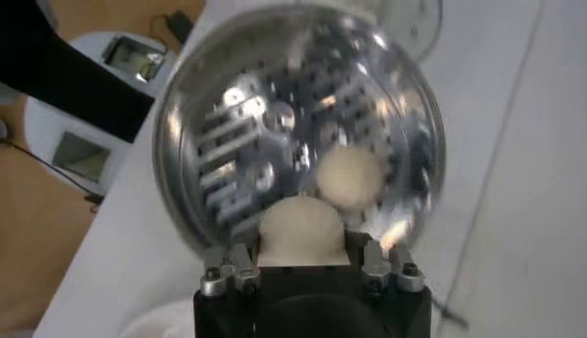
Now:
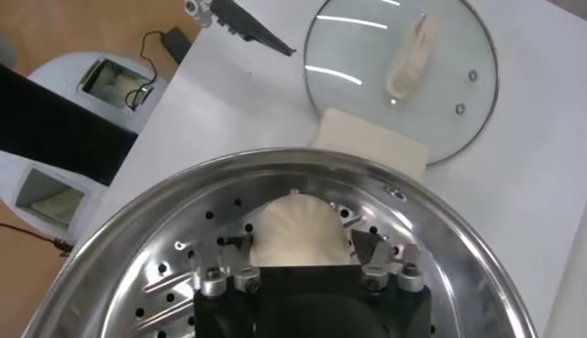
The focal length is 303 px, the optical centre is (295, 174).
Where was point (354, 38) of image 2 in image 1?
out of view
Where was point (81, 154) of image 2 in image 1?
[110, 111]
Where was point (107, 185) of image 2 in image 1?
[130, 142]
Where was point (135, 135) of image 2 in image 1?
[151, 99]
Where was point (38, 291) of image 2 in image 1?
[69, 248]
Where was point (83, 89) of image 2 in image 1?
[105, 62]
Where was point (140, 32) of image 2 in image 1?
[147, 16]
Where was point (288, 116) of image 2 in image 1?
hidden
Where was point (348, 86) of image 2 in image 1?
hidden
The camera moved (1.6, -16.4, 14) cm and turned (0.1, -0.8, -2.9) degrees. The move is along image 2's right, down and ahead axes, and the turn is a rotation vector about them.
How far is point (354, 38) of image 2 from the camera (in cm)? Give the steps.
In image 1: out of view, so can't triangulate
Depth ~ 43.1 cm
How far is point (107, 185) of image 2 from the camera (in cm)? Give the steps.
In image 1: (130, 142)
Lens distortion: small
Corrected for the turn = (130, 142) rotated by (-0.1, 0.8, 2.9) degrees = (137, 135)
Parallax in y = 135 - 185 = -50 px
Pixels from centre = 135 - 174 = -39 px
Depth = (focal length * move down - pixels from centre * move ahead) / parallax = (303 * (-16.4) - (-39) * 14) / (-50) = (-4969.2 - (-546)) / (-50) = -4423.2 / (-50) = 88.5 cm
